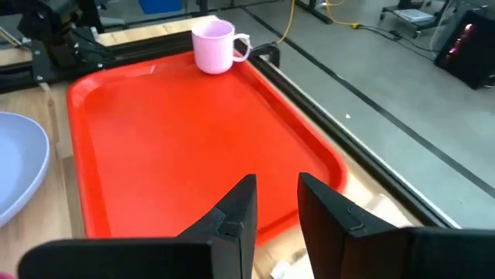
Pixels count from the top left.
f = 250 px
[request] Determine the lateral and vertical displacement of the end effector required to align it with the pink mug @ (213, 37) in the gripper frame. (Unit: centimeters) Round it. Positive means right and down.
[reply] [-9, -7]
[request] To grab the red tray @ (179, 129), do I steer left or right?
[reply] left
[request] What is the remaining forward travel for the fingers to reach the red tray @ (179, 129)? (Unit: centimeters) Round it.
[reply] 32
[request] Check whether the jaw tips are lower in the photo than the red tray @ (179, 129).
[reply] yes
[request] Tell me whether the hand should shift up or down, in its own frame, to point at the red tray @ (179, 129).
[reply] down
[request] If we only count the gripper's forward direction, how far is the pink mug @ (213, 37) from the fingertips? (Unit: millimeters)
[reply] 431
